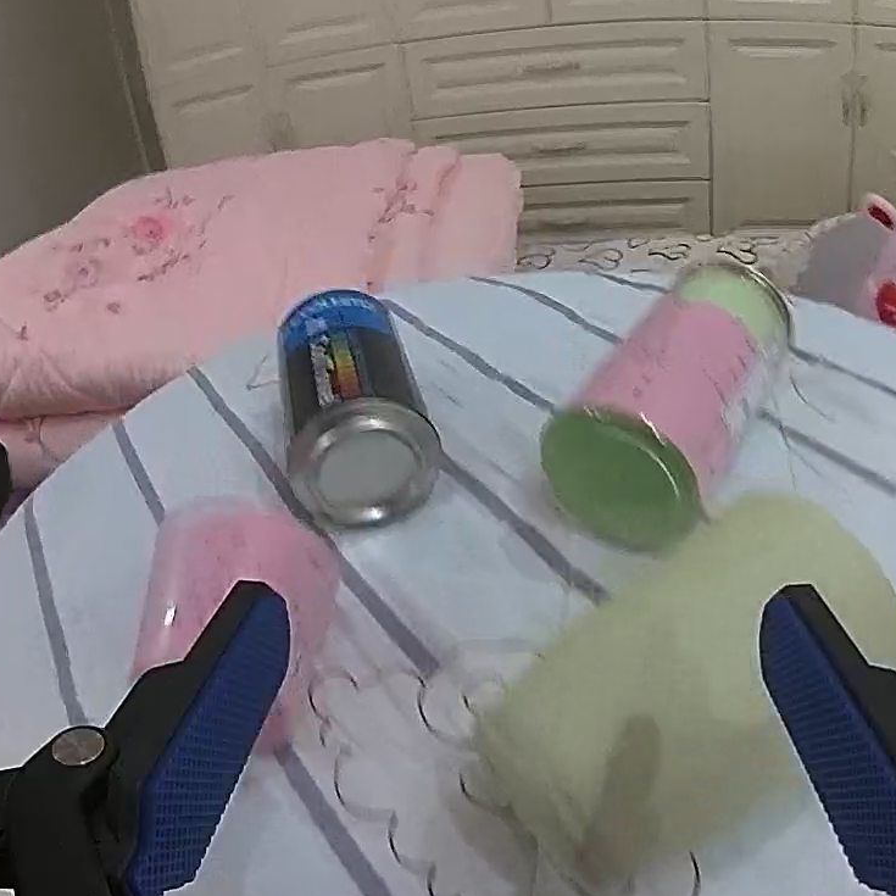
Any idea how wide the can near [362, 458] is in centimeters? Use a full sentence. The can near [362, 458] is approximately 5.6 cm in width.
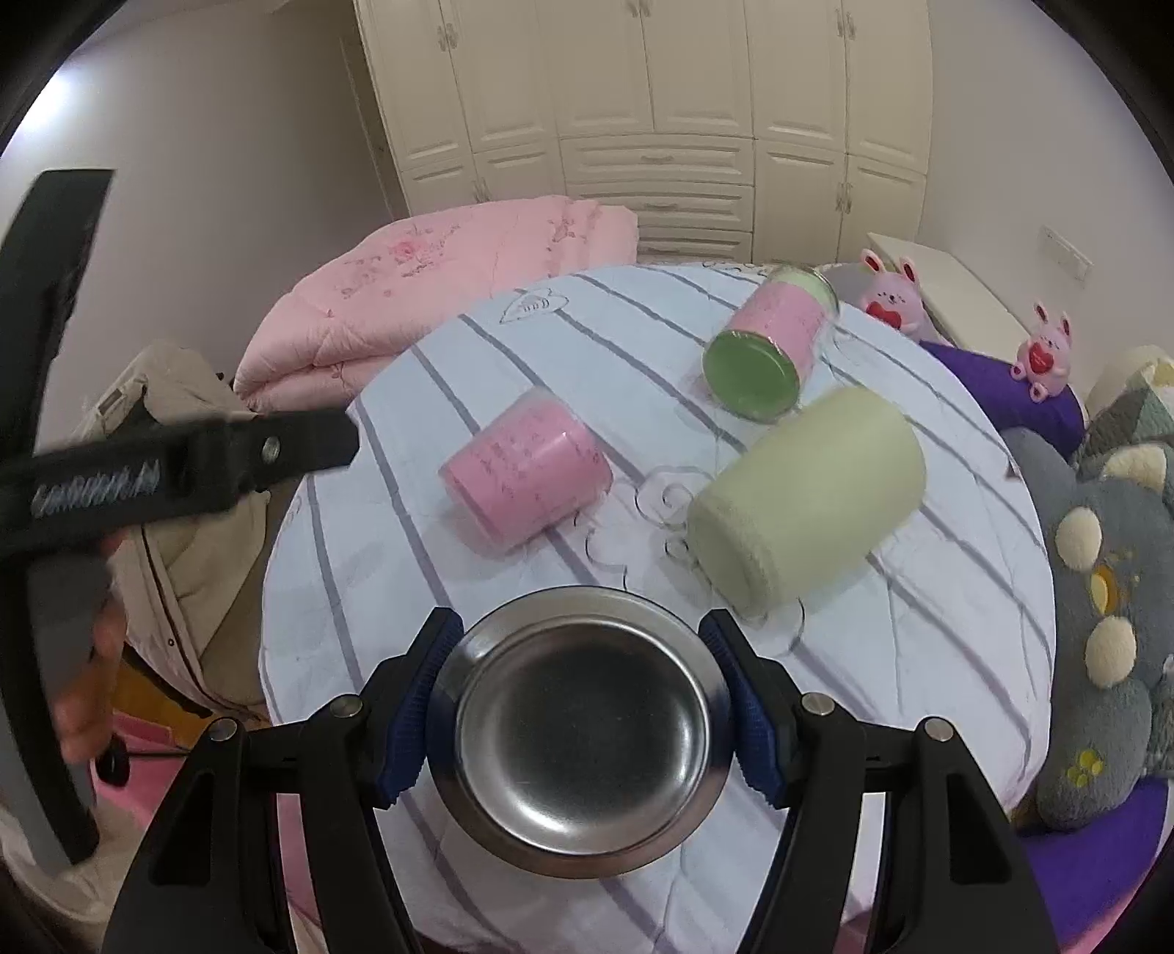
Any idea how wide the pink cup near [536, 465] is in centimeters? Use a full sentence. The pink cup near [536, 465] is approximately 7.1 cm in width.
